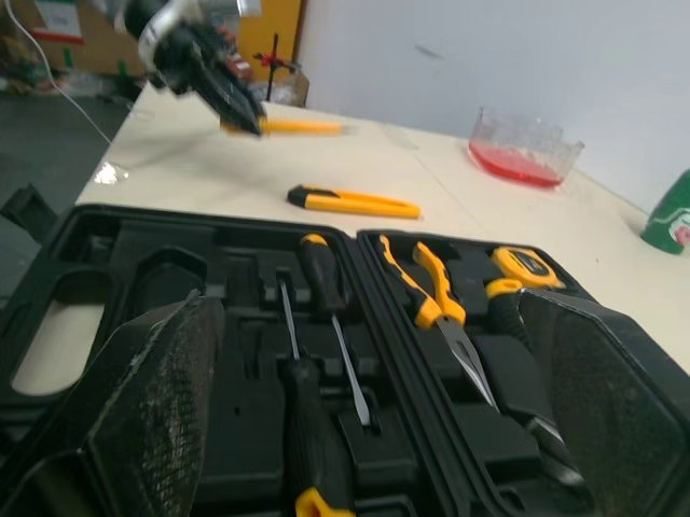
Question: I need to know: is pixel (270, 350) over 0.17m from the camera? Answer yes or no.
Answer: Yes

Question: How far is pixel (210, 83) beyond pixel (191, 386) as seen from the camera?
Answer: 0.265m

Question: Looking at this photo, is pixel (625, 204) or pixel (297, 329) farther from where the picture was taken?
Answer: Pixel (625, 204)

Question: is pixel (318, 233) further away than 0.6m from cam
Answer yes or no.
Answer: No

